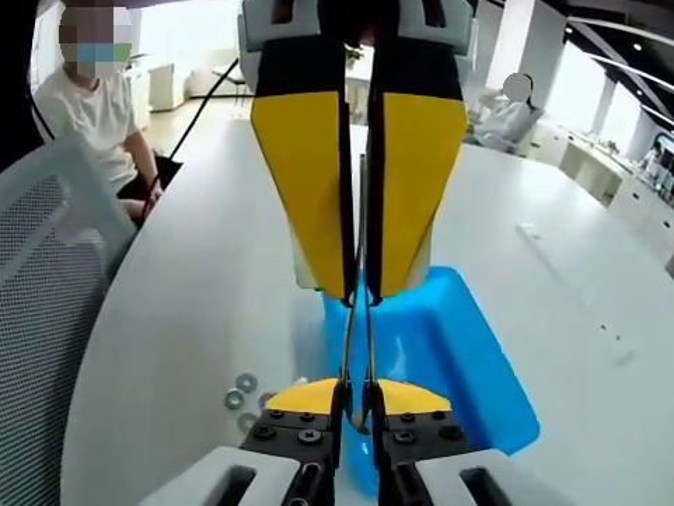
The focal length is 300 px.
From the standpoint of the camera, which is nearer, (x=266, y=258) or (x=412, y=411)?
(x=412, y=411)

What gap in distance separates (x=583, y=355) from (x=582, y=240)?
1.121 ft

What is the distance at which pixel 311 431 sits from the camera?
70 mm

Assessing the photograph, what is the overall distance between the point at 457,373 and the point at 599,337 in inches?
9.43

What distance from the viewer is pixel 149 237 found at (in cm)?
30.6

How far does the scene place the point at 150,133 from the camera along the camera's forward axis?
2.47 metres

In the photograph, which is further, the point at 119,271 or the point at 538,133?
the point at 538,133

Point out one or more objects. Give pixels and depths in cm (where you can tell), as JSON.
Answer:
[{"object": "blue container", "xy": [470, 369], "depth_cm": 21.0}, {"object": "tweezers", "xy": [355, 341]}]

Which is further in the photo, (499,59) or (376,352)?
(499,59)

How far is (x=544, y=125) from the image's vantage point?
251.6 cm

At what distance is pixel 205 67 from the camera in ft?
10.83

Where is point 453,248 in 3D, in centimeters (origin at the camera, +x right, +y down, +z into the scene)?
(15.1, -0.5, 36.6)

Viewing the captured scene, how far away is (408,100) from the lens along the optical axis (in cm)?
6.1

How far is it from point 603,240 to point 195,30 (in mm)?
4678

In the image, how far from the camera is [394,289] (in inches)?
2.46

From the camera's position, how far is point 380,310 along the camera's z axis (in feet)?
0.85

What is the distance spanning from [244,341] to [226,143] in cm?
46.7

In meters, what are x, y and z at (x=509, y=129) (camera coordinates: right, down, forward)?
(1.209, -0.881, 1.715)
